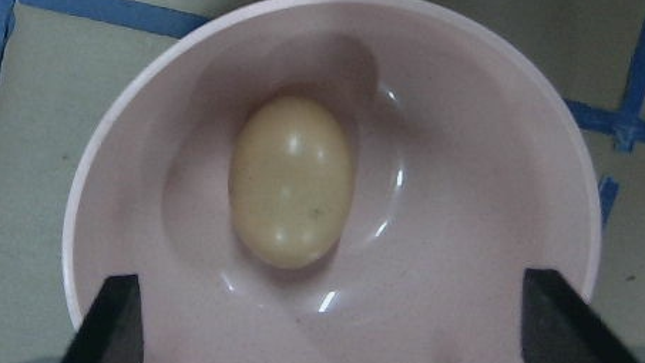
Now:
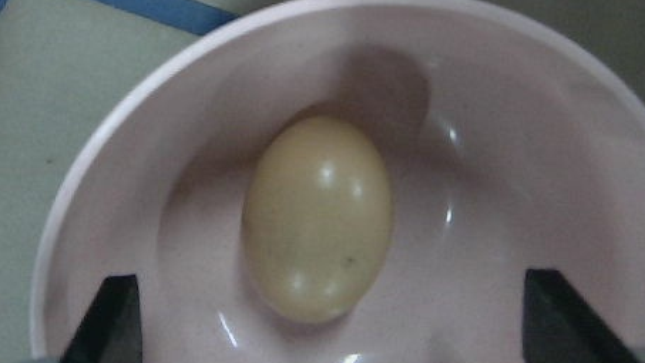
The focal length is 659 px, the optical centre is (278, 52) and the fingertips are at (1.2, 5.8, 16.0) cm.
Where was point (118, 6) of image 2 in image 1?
[108, 21]
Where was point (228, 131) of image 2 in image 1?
[211, 114]
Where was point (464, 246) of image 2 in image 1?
[417, 192]
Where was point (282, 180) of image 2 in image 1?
[257, 152]
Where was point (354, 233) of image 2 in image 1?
[320, 189]
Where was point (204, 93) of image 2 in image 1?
[186, 85]
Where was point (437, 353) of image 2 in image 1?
[405, 284]
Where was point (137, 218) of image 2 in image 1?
[142, 197]
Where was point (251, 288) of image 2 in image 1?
[243, 243]
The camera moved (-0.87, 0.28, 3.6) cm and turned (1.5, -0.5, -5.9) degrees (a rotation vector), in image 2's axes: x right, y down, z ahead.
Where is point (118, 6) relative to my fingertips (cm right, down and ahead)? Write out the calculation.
Match in image 1: (108, 21)
Lens distortion: small
Without the rotation = (108, 21) rotated by (-1.5, 0.5, 5.9) degrees = (117, 21)
Parallax in y = 21 − 6 = 15 px
Pixels from centre = 21 − 52 = -31 px
Depth = (focal length × move down − pixels from centre × move ahead) ÷ parallax = (659 × 0.28 − (-31) × 3.6) ÷ 15 = (184.52 − (-111.6)) ÷ 15 = 296.12 ÷ 15 = 19.7 cm
Right of the camera = (x − centre x) × depth ÷ focal length = (118 − 278) × 19.7 ÷ 659 = -4.8 cm
Down from the camera = (y − centre y) × depth ÷ focal length = (6 − 52) × 19.7 ÷ 659 = -1.4 cm
From the fingertips = (right, down, depth) − fingertips = (-4.8, -1.4, 19.7) − (1.2, 5.8, 16.0) = (-6.0, -7.2, 3.7) cm
Between the fingers? no
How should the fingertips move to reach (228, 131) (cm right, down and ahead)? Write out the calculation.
Match in image 1: (211, 114)
Lens distortion: small
Without the rotation = (211, 114) rotated by (-1.5, 0.5, 5.9) degrees = (210, 124)
Parallax in x = 210 − 228 = -18 px
Pixels from centre = 210 − 278 = -68 px
Depth = (focal length × move right − pixels from centre × move ahead) ÷ parallax = (659 × (-0.87) − (-68) × 3.6) ÷ (-18) = (-573.33 − (-244.8)) ÷ (-18) = -328.53 ÷ (-18) = 18.3 cm
Right of the camera = (x − centre x) × depth ÷ focal length = (228 − 278) × 18.3 ÷ 659 = -1.4 cm
Down from the camera = (y − centre y) × depth ÷ focal length = (131 − 52) × 18.3 ÷ 659 = 2.2 cm
From the fingertips = (right, down, depth) − fingertips = (-1.4, 2.2, 18.3) − (1.2, 5.8, 16.0) = (-2.6, -3.6, 2.3) cm
Between the fingers? no
